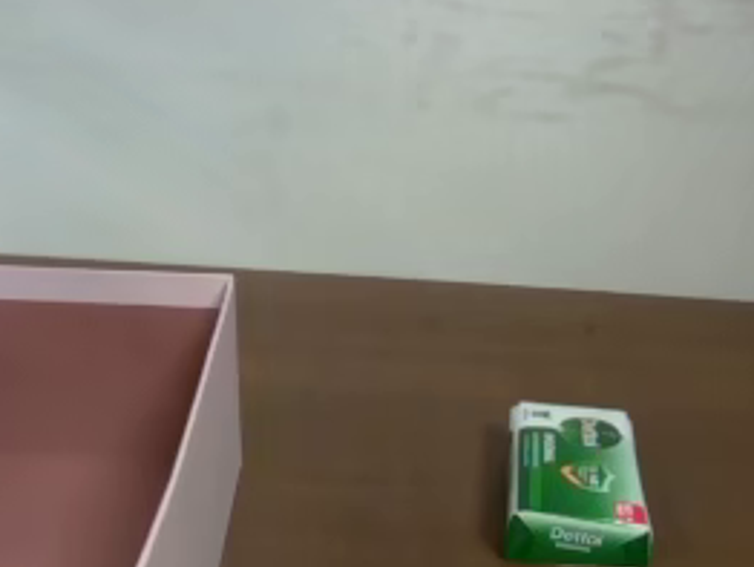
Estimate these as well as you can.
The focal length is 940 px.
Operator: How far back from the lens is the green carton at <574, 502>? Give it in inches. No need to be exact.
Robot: Roughly 15 in from the viewpoint.
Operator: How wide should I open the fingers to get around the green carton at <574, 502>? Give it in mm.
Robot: It measures about 53 mm.
